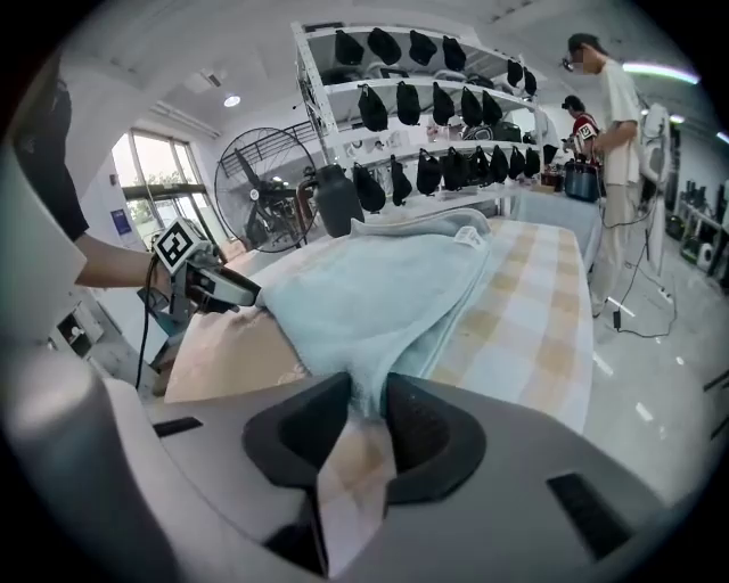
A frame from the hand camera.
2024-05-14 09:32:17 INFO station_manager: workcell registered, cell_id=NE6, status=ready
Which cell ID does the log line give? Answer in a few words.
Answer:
NE6
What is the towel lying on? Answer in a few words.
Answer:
A table with a checked cover
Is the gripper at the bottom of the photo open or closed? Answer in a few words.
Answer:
Closed on the towel
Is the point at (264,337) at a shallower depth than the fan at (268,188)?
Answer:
yes
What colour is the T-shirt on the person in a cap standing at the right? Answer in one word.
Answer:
White
